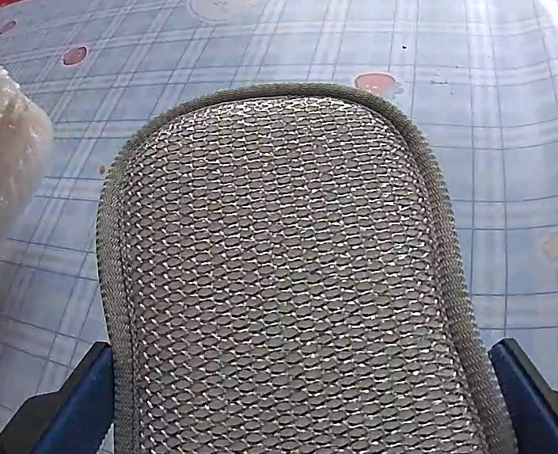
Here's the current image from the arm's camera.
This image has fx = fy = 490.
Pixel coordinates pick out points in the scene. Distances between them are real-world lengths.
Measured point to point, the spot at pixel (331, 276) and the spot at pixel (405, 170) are 35 mm apart.
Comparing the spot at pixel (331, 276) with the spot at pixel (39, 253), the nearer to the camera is the spot at pixel (331, 276).
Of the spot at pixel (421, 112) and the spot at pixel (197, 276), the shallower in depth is the spot at pixel (197, 276).
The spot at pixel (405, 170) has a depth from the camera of 121 mm.
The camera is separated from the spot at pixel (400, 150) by 124 mm.
